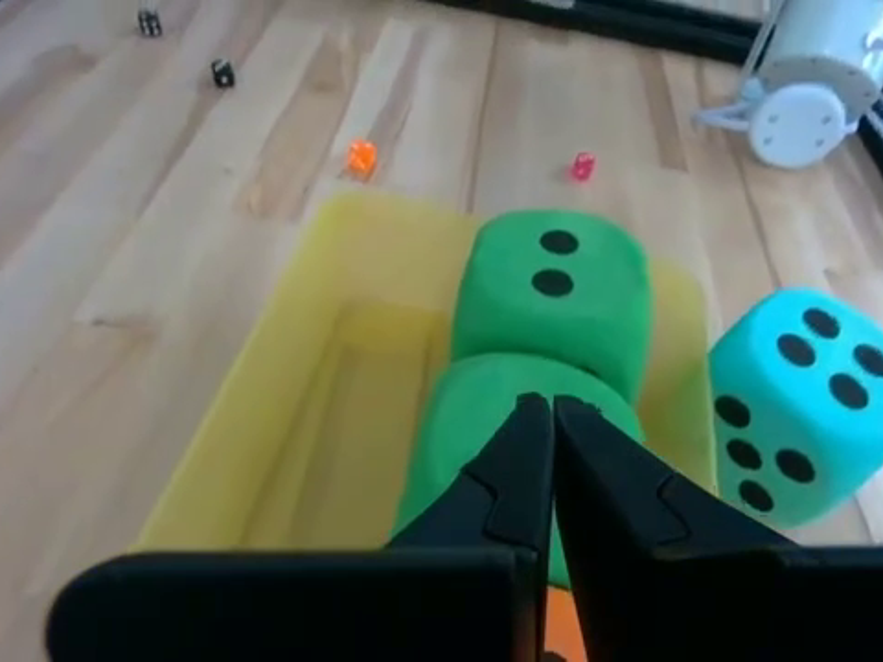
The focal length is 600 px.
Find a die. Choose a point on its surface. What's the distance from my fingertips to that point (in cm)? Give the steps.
Where the fingertips would meet: pixel (559, 433), depth ≈ 10.9 cm
Die: pixel (817, 383), depth ≈ 24.6 cm
Ahead = object depth - fingertip depth = 24.6 - 10.9 = 13.7 cm
Right of the fingertips ≈ 12.0 cm
Down from the fingertips ≈ 0.3 cm
Distance = sqrt(ahead^2 + right^2 + down^2) = sqrt(13.7^2 + 12.0^2 + 0.3^2) = 18.2 cm
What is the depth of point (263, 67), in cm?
46.0
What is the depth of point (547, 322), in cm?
23.0
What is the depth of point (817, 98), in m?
0.45
